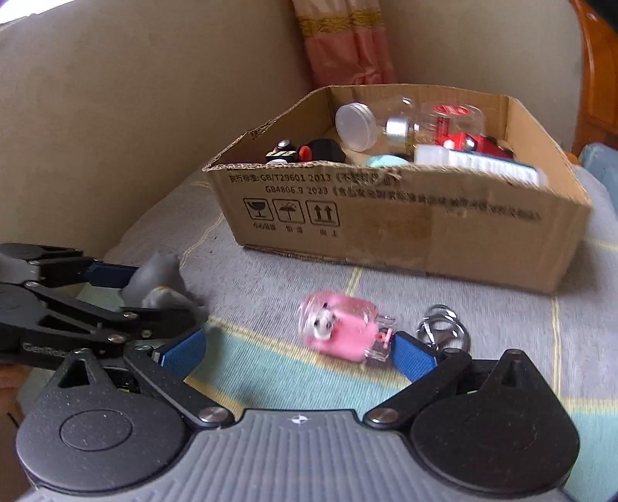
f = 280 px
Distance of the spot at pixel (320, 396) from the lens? About 5.6 in.
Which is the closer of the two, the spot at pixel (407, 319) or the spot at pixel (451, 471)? The spot at pixel (451, 471).
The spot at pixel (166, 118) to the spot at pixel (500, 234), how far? About 18.6 in.
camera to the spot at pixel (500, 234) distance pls About 5.0 in.
